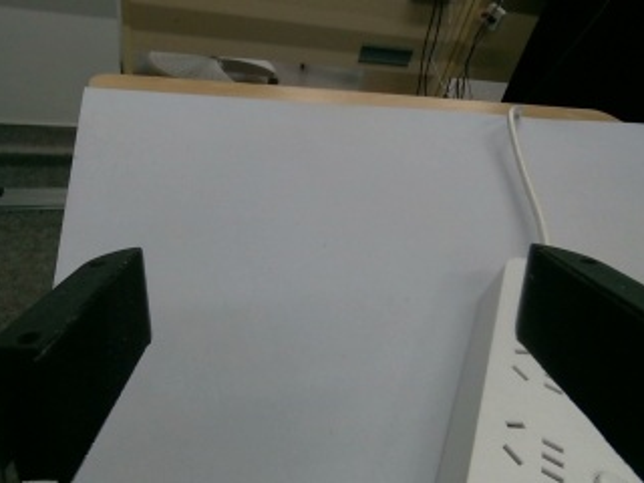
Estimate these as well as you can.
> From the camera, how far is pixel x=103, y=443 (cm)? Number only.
16.0
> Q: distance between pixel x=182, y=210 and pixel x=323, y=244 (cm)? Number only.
9.5
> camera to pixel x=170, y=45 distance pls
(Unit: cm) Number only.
137.4
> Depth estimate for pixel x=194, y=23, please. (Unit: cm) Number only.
135.8
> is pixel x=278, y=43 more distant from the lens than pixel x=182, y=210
yes
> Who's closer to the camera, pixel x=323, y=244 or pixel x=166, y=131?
pixel x=323, y=244
